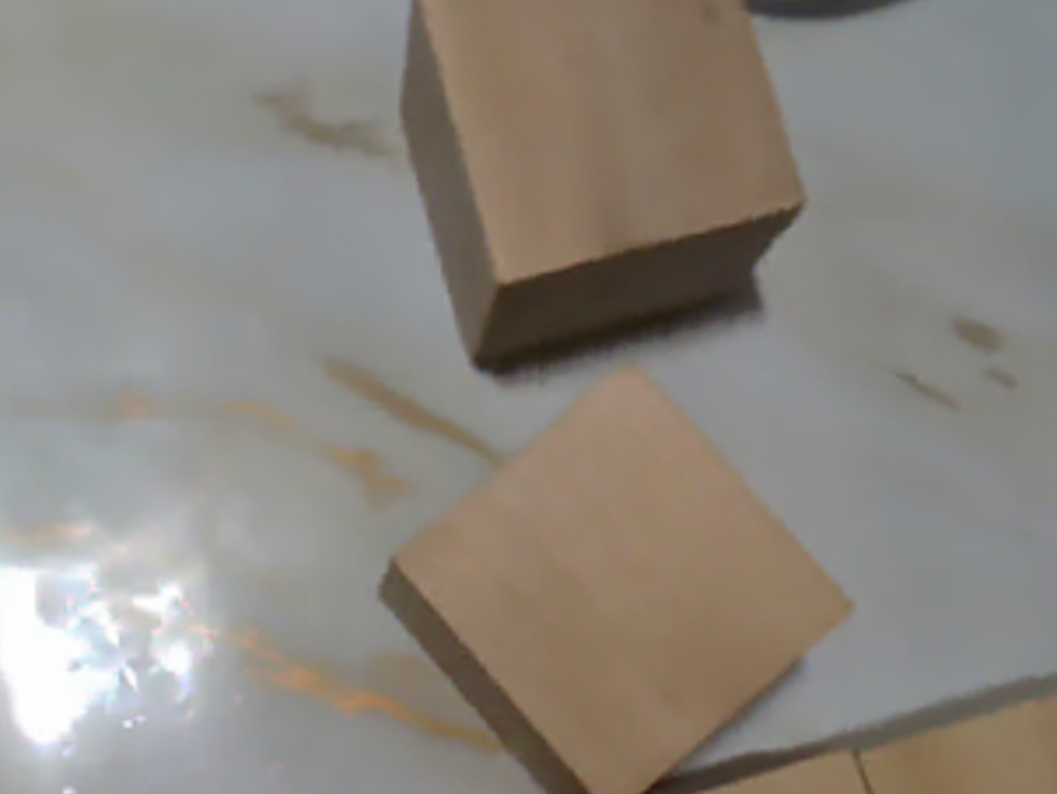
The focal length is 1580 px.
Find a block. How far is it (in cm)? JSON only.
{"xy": [610, 592], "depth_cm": 28.1}
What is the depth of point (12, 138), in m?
0.350
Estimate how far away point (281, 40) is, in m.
0.353
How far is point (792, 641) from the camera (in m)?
0.280
